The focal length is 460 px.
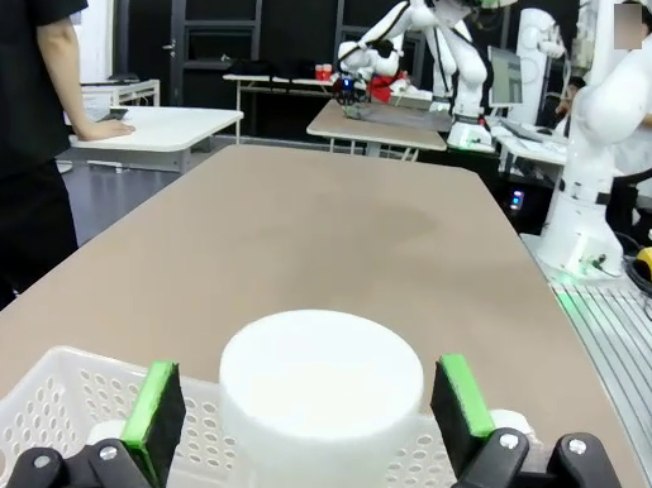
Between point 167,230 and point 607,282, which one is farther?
point 607,282

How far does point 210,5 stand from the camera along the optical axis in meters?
4.680

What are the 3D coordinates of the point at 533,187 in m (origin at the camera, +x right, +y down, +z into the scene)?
(1.374, -0.370, 2.803)

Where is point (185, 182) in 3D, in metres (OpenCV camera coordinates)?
(-0.251, -0.110, 0.790)

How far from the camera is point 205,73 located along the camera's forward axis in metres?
4.962

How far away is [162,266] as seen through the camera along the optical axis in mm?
504

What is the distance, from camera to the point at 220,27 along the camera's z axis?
4.767 m

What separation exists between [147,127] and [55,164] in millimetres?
316

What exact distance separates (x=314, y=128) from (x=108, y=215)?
1.905 m

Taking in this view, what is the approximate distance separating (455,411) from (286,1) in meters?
5.209

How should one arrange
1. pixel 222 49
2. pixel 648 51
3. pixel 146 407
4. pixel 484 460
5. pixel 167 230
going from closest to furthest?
pixel 484 460 → pixel 146 407 → pixel 167 230 → pixel 648 51 → pixel 222 49

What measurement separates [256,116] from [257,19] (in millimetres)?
1130

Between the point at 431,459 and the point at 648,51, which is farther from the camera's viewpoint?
the point at 648,51

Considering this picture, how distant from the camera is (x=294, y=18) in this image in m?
4.607

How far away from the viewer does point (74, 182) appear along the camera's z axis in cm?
367.3

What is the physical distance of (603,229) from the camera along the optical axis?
844mm

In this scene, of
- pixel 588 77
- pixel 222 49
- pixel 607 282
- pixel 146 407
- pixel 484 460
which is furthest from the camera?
pixel 222 49

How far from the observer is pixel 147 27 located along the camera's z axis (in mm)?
4865

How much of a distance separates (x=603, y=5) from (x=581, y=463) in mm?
5057

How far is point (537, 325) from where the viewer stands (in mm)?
455

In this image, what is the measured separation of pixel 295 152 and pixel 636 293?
2.763 feet

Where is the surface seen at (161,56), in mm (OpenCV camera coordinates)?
(-1984, -2288, 4992)

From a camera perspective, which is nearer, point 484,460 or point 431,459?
point 484,460
